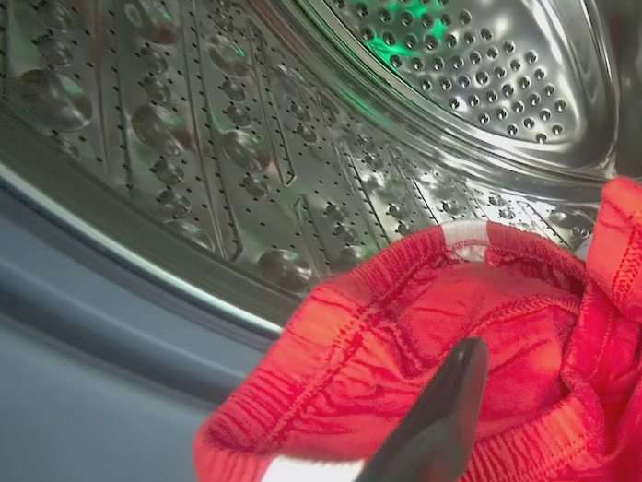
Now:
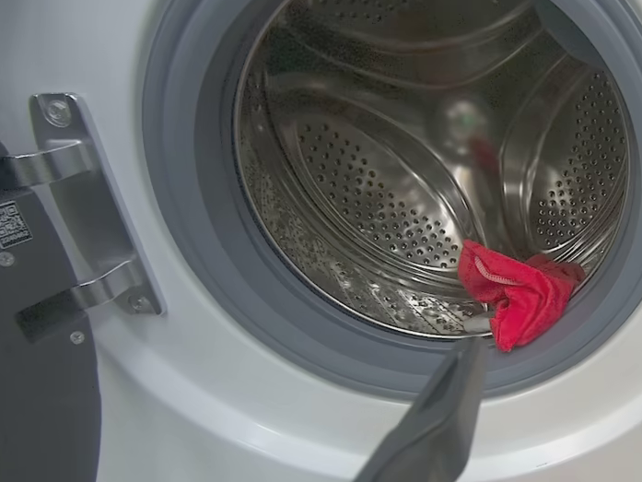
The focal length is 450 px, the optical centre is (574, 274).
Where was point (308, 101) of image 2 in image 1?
out of view
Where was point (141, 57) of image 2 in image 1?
out of view
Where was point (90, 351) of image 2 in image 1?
out of view
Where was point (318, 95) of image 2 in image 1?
out of view
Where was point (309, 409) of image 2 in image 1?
out of view
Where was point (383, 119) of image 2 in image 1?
out of view
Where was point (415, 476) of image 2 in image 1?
on the gripper
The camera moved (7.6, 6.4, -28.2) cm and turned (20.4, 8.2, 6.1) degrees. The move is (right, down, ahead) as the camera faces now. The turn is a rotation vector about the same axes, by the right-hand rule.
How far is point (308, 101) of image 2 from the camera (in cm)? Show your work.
Same point in image 1: out of view, so can't triangulate
Estimated depth ≈ 53.8 cm
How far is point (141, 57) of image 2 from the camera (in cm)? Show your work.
Same point in image 1: out of view, so can't triangulate
Estimated depth ≈ 21.8 cm
